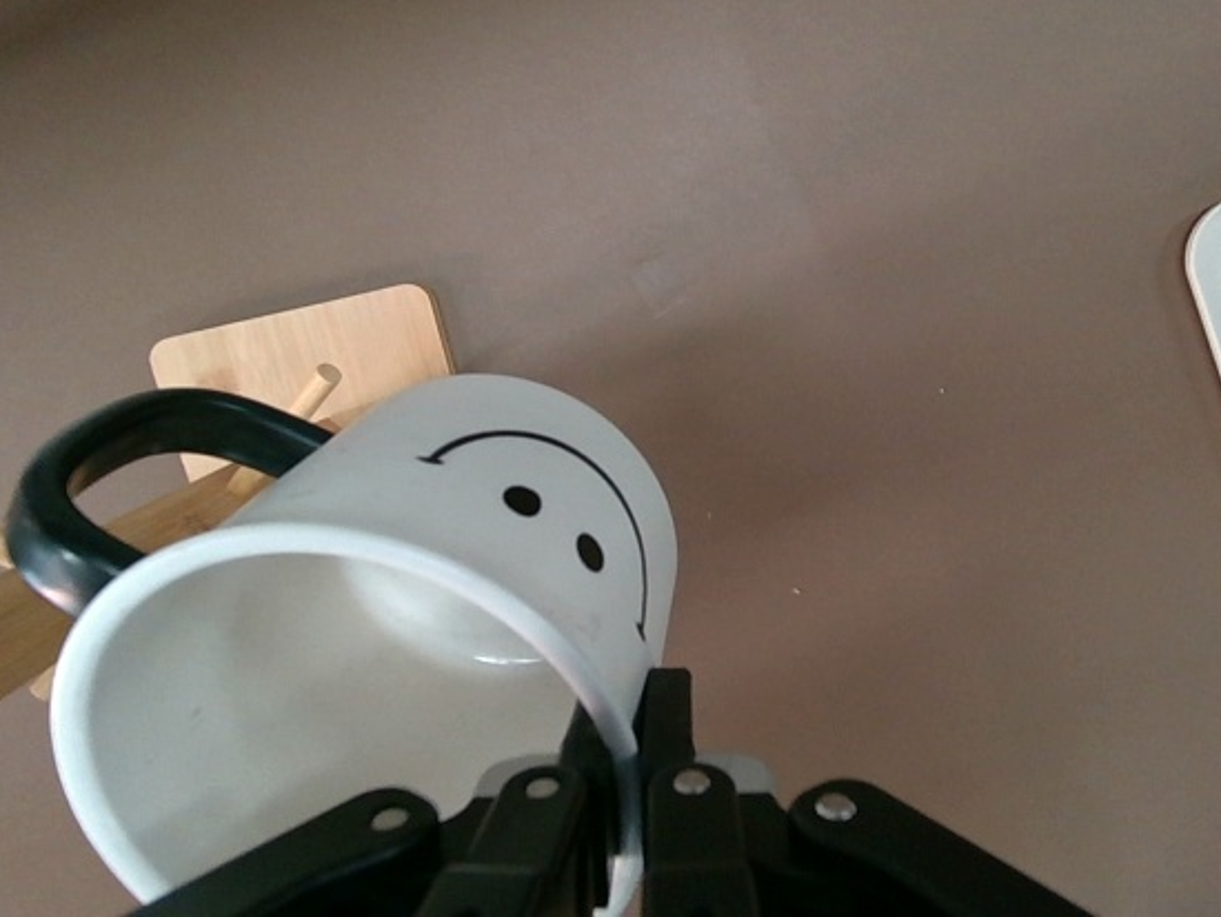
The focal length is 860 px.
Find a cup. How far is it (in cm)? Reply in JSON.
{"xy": [451, 573], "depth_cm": 12.7}
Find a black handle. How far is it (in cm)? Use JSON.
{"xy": [67, 556], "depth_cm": 14.3}
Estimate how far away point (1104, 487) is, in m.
0.514
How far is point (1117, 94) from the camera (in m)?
0.479
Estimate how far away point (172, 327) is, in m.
0.480
